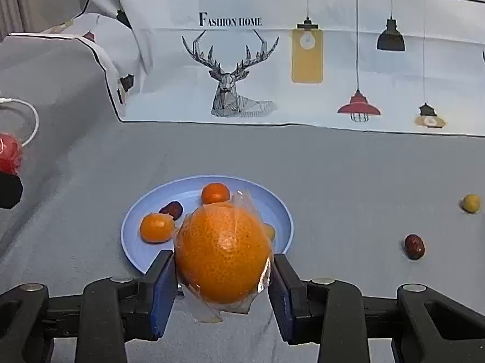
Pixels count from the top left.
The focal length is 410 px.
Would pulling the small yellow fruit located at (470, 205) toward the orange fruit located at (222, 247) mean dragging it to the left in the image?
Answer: Yes.
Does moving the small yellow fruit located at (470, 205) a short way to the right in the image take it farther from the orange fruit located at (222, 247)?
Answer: Yes.
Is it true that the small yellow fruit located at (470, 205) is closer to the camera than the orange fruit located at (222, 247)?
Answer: No.
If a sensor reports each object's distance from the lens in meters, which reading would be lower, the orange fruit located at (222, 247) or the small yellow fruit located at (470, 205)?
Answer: The orange fruit.
